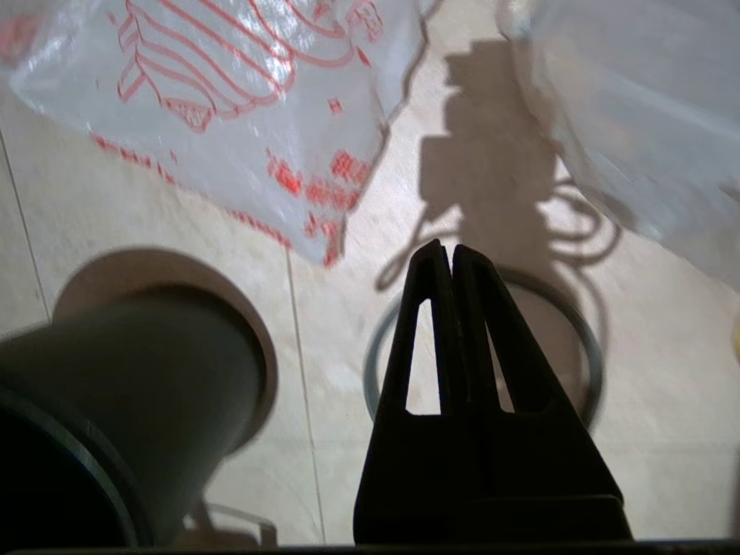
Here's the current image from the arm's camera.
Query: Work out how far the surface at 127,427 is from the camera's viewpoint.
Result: 354 millimeters.
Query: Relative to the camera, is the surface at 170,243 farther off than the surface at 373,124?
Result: Yes.
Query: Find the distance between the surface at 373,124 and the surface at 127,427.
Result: 290 millimeters.
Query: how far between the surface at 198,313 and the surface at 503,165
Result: 340 millimeters.
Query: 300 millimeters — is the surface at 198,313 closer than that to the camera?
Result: No.
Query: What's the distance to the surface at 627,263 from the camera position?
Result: 474 millimeters.
